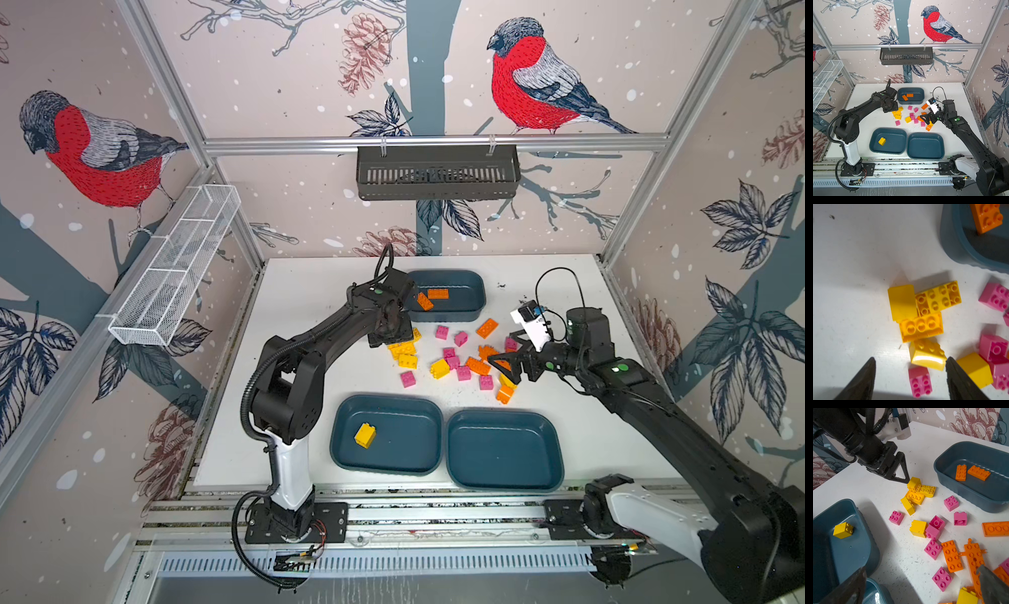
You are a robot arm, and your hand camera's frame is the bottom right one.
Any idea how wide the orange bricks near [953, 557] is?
3.2 centimeters
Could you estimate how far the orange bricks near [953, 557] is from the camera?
26.4 centimeters
